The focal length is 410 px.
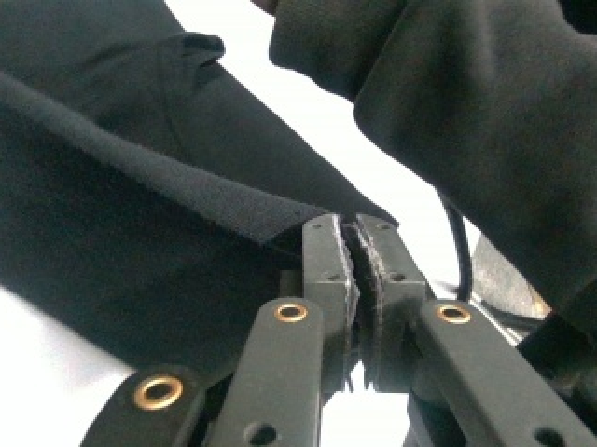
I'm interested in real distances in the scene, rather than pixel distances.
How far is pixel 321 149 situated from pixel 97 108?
0.183m

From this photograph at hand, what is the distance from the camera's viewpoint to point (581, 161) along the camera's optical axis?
0.158 meters

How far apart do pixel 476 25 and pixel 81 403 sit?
22.9cm

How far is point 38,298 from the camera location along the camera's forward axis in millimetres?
194

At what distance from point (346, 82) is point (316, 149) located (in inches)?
7.18

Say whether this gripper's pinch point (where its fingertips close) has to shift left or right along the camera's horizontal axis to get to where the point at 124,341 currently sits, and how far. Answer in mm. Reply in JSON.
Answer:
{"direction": "left", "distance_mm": 99}

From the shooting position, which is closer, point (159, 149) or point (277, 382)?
point (277, 382)

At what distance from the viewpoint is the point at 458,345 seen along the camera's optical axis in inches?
2.50

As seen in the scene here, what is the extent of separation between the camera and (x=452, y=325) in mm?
69

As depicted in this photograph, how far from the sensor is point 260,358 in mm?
61

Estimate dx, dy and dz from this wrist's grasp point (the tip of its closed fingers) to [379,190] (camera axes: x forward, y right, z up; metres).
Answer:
(0.265, 0.063, 0.038)

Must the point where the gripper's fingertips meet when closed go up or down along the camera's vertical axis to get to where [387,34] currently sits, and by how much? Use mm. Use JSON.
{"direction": "up", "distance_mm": 86}

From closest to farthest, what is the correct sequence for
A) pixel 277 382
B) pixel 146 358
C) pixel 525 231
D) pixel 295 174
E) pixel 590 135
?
pixel 277 382 → pixel 590 135 → pixel 525 231 → pixel 146 358 → pixel 295 174

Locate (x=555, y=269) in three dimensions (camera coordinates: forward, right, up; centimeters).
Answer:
(18.2, 11.8, -2.1)

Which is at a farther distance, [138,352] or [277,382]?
[138,352]

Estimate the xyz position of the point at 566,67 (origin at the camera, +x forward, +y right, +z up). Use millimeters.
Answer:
(154, 105, 61)

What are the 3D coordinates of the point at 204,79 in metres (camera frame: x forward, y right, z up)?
(0.326, -0.075, 0.116)

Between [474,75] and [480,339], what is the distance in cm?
13.0

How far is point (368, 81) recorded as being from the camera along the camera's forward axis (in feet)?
0.575

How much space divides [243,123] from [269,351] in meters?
0.283

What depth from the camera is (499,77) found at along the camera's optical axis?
0.526ft

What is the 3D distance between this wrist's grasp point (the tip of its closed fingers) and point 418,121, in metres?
0.093

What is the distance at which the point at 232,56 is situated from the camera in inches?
14.94

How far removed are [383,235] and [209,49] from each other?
0.976 feet

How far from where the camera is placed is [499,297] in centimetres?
154.2

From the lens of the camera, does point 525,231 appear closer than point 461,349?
No

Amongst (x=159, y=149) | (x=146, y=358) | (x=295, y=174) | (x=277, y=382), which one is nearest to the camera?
(x=277, y=382)
